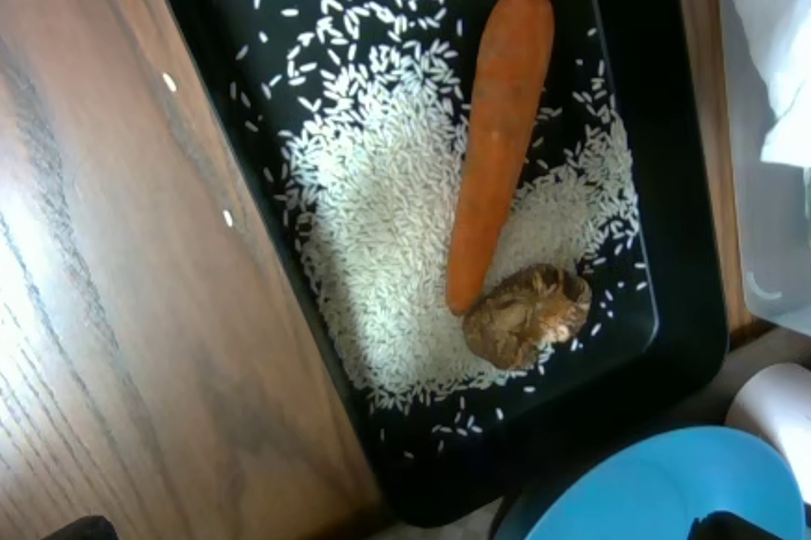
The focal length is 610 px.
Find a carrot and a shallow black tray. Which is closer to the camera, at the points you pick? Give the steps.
Carrot: at (520, 28), depth ≈ 23.4 cm
Shallow black tray: at (656, 353), depth ≈ 33.0 cm
Depths: 23.4 < 33.0
Answer: carrot
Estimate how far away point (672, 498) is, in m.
0.369
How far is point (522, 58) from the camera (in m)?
0.236
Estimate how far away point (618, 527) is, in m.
0.364
